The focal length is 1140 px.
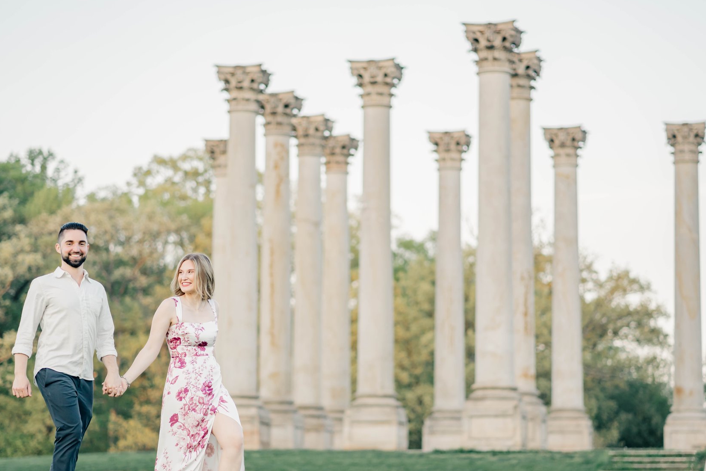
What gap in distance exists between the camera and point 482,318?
258 feet

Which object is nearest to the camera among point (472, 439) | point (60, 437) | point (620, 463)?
point (60, 437)

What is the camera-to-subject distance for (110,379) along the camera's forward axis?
82.4 feet

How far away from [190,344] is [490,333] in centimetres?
5371

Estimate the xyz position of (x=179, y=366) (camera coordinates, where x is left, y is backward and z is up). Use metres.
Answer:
(4.00, -26.30, -3.02)

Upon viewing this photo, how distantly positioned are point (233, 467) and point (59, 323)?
502 cm

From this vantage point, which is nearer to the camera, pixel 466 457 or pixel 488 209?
pixel 466 457

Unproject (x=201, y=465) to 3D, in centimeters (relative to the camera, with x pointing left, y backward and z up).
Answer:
(344, -2587, -522)

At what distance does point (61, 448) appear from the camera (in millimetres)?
24700

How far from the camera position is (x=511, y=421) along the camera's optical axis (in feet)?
249

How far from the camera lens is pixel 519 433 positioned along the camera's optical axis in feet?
249

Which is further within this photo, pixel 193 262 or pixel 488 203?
pixel 488 203

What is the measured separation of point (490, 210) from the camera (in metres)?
79.0

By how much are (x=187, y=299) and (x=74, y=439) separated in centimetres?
407

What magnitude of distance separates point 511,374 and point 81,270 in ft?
181

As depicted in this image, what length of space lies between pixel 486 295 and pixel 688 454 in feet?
57.6

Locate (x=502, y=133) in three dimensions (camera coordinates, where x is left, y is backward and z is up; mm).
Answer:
(-10396, -79602, 7117)

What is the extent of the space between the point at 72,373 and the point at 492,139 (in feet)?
188

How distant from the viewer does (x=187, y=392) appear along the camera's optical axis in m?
26.0

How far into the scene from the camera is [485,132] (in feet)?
262

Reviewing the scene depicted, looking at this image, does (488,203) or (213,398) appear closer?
(213,398)

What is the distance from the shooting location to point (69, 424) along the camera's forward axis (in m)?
24.7

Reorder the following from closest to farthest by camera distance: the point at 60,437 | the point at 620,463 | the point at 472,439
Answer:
the point at 60,437, the point at 620,463, the point at 472,439
